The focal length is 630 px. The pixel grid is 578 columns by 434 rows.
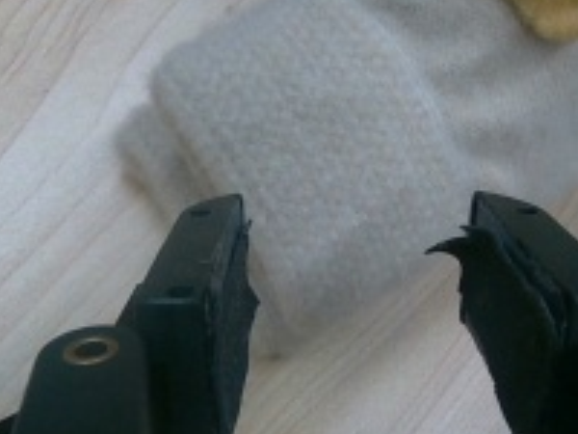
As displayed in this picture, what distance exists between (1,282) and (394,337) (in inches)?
4.14

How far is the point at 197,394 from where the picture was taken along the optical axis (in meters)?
0.078

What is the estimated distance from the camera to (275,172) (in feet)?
0.477

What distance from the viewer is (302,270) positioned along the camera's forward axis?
0.144 meters

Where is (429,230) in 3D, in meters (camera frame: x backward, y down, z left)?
(-0.152, 0.003, -0.034)

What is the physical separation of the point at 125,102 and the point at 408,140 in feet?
0.285

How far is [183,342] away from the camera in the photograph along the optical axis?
7.7 cm

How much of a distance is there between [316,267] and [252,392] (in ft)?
0.135

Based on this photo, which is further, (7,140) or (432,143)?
(7,140)

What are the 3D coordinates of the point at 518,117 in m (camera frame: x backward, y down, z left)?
(-0.156, -0.025, -0.057)

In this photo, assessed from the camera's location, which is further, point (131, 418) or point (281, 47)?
point (281, 47)

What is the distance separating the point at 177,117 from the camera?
0.485ft

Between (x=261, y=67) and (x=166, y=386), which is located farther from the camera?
(x=261, y=67)

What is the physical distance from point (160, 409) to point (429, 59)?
107 mm

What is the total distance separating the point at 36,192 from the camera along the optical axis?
174 mm

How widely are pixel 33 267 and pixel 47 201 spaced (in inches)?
0.75

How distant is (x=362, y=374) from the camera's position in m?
0.167

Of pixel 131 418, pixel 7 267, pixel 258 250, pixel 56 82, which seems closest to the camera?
pixel 131 418

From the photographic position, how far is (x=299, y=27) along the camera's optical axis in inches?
5.98

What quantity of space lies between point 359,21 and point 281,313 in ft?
0.234

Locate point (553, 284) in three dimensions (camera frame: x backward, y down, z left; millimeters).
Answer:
(-78, 9, -34)

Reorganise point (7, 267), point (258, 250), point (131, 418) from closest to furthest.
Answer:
1. point (131, 418)
2. point (258, 250)
3. point (7, 267)

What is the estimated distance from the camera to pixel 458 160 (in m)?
0.152
